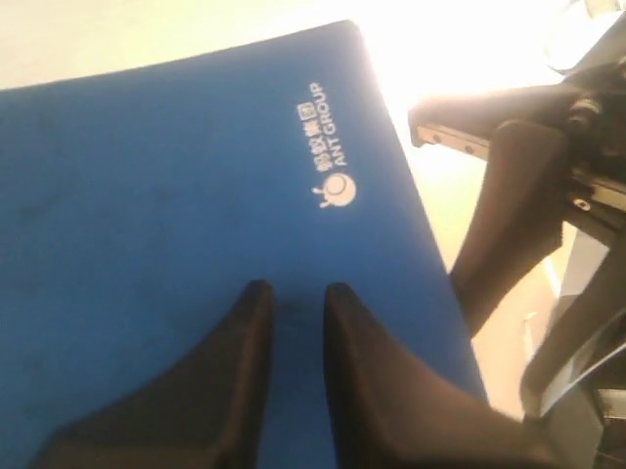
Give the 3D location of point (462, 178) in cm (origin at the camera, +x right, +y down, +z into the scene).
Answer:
(12.2, -2.8, 39.1)

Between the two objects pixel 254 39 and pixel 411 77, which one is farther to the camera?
pixel 411 77

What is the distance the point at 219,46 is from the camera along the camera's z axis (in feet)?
0.77

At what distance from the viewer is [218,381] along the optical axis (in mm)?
71

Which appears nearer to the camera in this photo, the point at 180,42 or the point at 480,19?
the point at 180,42

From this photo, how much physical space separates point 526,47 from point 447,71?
0.796ft

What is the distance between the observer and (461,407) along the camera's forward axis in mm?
65

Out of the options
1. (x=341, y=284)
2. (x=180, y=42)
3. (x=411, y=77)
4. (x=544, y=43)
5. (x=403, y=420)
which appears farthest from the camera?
(x=544, y=43)

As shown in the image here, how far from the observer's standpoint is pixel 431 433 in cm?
5.6

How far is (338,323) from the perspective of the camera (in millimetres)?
99

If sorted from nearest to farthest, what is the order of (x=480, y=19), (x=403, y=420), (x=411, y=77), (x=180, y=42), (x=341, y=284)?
(x=403, y=420)
(x=341, y=284)
(x=180, y=42)
(x=411, y=77)
(x=480, y=19)

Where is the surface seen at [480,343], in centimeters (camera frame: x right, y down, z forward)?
(12.9, 9.9, 36.7)

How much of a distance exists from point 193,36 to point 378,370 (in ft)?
0.64

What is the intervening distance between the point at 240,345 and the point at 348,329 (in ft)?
0.07

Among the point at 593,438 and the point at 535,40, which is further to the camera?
the point at 535,40

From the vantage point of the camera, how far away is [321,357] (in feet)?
0.41

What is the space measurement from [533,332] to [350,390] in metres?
0.42

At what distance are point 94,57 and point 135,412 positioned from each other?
0.552 ft

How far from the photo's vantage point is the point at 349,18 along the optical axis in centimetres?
32.1

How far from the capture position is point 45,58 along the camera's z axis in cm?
17.8

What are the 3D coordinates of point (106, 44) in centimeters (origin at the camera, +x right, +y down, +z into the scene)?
(-8.3, -6.8, 19.6)

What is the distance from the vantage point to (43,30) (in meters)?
0.18

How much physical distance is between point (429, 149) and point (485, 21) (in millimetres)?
229
